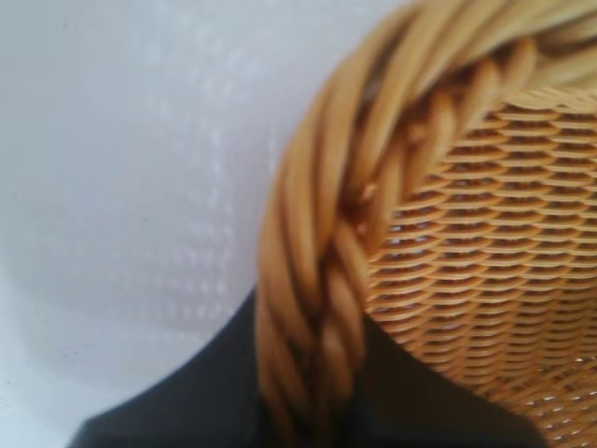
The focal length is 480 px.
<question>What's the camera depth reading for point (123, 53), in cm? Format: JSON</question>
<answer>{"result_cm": 13.3}</answer>
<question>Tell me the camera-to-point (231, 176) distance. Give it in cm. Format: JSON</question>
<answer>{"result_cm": 15.7}</answer>
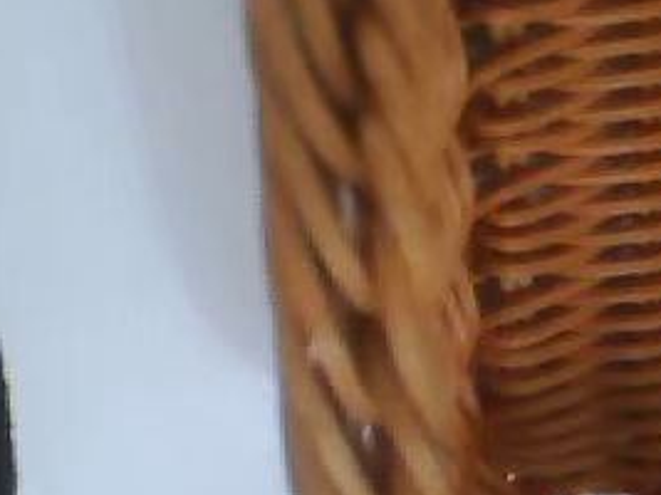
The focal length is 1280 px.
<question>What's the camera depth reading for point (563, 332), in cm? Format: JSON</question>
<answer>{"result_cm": 20.3}</answer>
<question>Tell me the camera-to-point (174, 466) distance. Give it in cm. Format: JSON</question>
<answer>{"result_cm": 22.8}</answer>
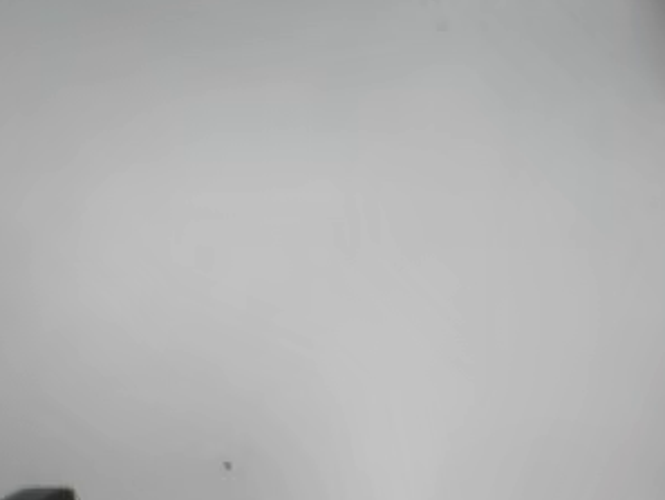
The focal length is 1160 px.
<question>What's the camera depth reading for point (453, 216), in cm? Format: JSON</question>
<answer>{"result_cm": 36.0}</answer>
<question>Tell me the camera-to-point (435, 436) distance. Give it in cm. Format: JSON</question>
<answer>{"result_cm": 33.7}</answer>
